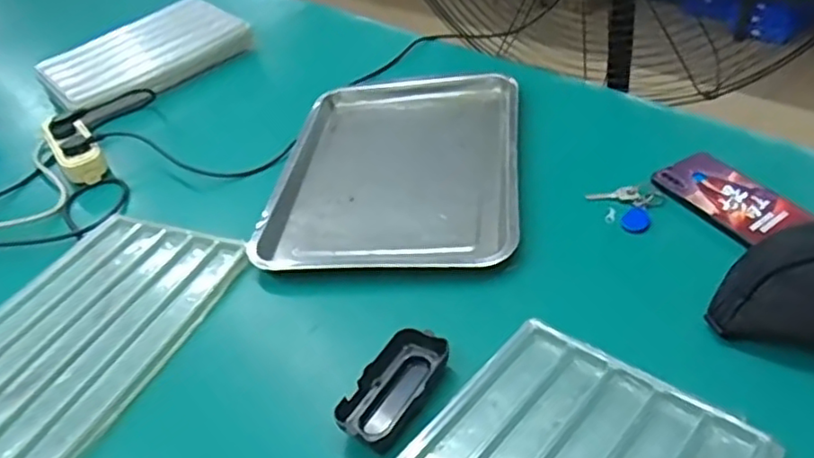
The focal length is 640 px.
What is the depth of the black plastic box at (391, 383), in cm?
53.0
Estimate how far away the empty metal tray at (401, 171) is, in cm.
79.4
